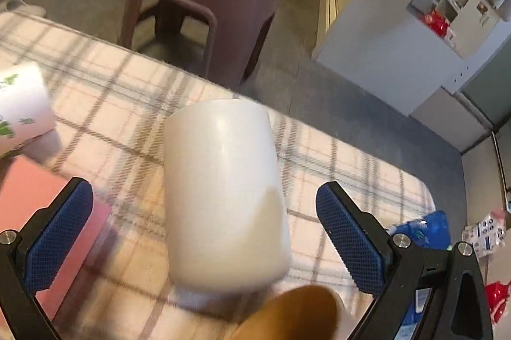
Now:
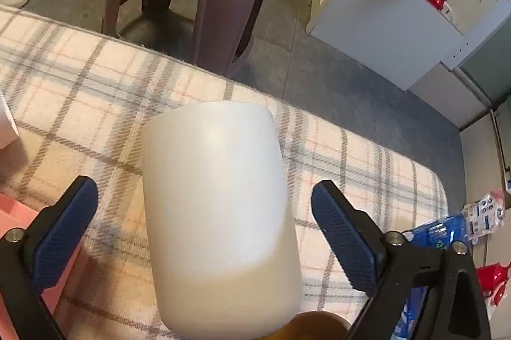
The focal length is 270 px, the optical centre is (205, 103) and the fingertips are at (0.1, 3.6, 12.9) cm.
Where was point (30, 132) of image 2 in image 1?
[64, 125]
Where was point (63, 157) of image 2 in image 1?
[93, 147]
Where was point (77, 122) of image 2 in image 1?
[106, 119]
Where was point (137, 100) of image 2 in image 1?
[157, 104]
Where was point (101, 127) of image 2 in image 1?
[127, 124]
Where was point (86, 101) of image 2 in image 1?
[115, 103]
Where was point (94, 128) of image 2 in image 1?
[121, 125]
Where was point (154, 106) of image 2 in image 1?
[172, 109]
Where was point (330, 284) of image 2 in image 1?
[321, 271]
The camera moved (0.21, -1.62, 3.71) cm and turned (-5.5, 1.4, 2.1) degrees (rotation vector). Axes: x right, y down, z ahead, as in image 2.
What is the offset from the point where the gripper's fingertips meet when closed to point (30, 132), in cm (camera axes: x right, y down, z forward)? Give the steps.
Match in image 1: (64, 125)
Lens distortion: large, but it has little effect on this depth
Corrected for the turn = (64, 125) rotated by (5.5, -1.4, -2.1) degrees = (57, 104)
Shift in y = 104 − 132 = -28 px
Pixels from centre = 104 − 103 = 1 px
Depth = (focal length × move down − pixels from centre × move ahead) ÷ shift = (270 × (-1.62) − 1 × 3.71) ÷ (-28) = (-437.4 − 3.71) ÷ (-28) = -441.11 ÷ (-28) = 15.8 cm
Right of the camera ≈ -12.2 cm
Down from the camera ≈ 2.1 cm
From the fingertips = (right, down, depth) − fingertips = (-12.2, 2.1, 15.8) − (0.1, 3.6, 12.9) = (-12.3, -1.5, 2.9) cm
Between the fingers? no
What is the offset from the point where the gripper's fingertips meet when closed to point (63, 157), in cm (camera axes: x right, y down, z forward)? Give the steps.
Match in image 1: (93, 147)
Lens distortion: too large to triangulate
Depth by eye ≈ 15.0 cm
Right of the camera ≈ -9.0 cm
Down from the camera ≈ 3.4 cm
From the fingertips = (right, down, depth) − fingertips = (-9.0, 3.4, 15.0) − (0.1, 3.6, 12.9) = (-9.1, -0.2, 2.1) cm
Between the fingers? no
